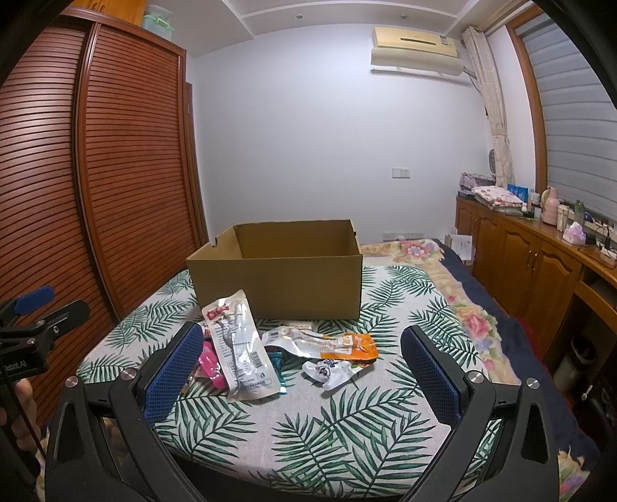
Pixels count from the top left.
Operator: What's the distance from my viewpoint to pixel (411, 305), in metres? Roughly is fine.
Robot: Depth: 0.42 metres.
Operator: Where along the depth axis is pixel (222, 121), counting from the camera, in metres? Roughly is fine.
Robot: 1.99 metres from the camera.
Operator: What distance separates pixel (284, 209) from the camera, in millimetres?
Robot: 2259 millimetres, roughly.
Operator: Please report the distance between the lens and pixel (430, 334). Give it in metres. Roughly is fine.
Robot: 0.34 metres from the camera.
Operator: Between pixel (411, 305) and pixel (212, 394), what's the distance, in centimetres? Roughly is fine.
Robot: My estimate is 38 centimetres.
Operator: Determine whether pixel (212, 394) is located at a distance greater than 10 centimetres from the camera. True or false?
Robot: True
